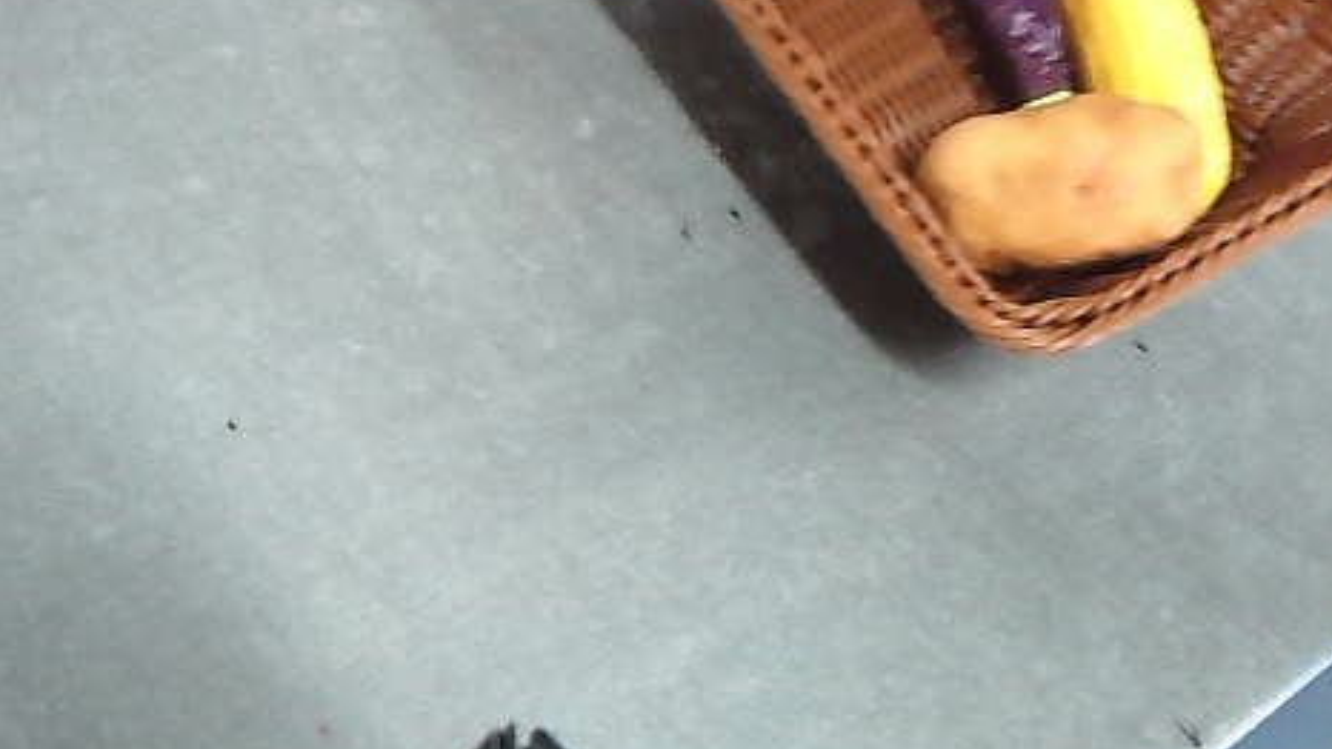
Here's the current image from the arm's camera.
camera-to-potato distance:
41 cm.
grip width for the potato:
5 cm.
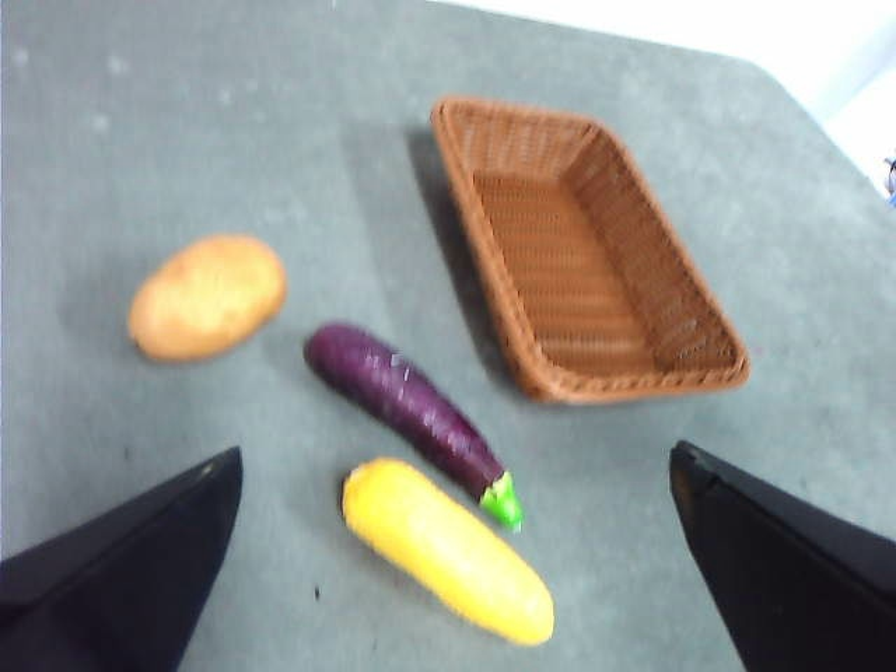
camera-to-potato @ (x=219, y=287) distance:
35 cm.
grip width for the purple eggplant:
3 cm.
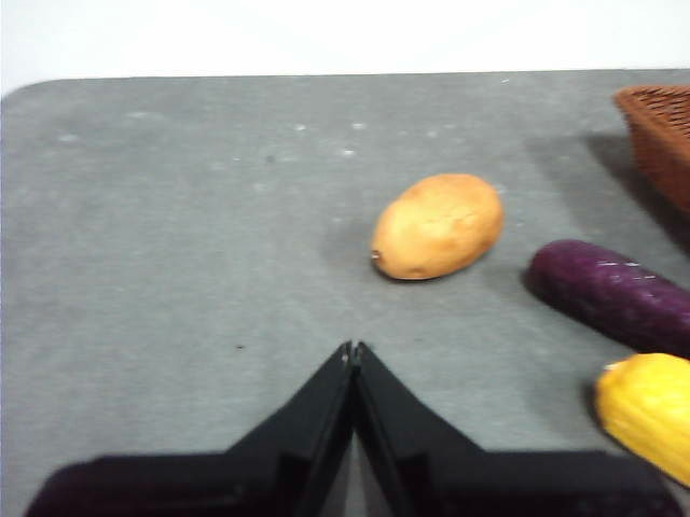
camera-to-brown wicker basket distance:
39 cm.
